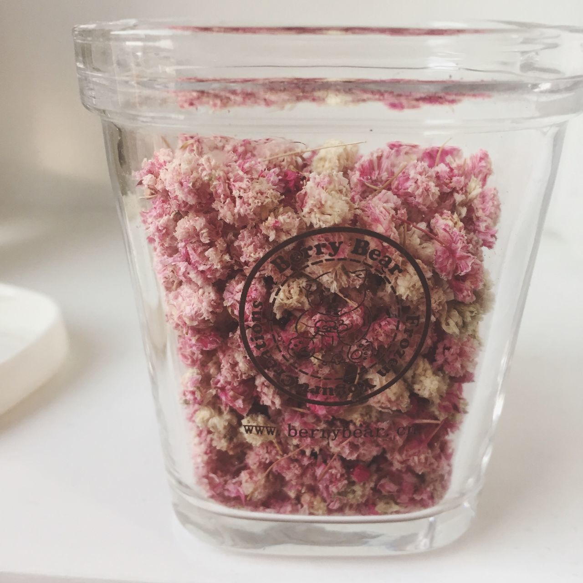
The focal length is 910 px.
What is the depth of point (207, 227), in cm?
12.1
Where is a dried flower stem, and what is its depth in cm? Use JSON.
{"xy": [306, 151], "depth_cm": 12.1}
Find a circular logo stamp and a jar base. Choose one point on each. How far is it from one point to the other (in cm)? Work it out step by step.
Circular logo stamp: pixel (335, 314), depth ~ 12.4 cm
Jar base: pixel (320, 530), depth ~ 14.1 cm
Difference in the image plane ~ 3.4 cm
Depth difference = 14.1 - 12.4 = 1.7 cm
Distance = sqrt(difference in the image plane**2 + depth difference**2) = sqrt(3.4**2 + 1.7**2) = 3.8 cm
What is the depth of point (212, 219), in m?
0.122
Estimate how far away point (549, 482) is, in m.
0.156
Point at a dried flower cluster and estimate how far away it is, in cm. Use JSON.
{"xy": [211, 278], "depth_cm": 12.4}
